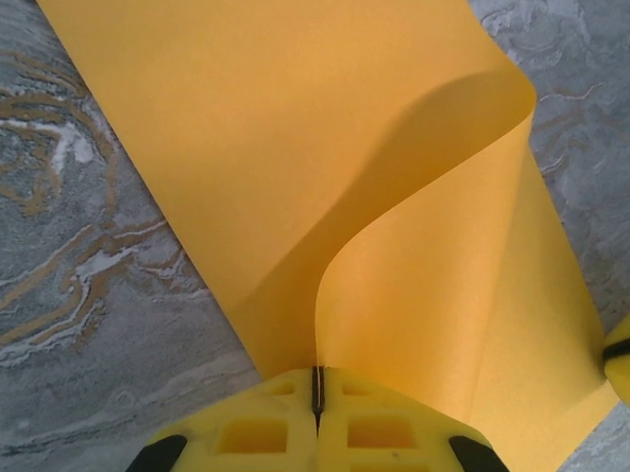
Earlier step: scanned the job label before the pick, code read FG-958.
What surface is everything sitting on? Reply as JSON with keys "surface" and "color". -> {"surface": "marble-patterned surface", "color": "grey"}
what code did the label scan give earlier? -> The label scan gave FG-958.
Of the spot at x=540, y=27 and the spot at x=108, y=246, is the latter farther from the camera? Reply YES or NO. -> NO
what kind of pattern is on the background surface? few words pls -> Swirly marble-like veining
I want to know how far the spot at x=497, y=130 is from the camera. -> 4.4 inches
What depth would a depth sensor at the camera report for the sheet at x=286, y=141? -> 3.6 inches
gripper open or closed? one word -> Closed
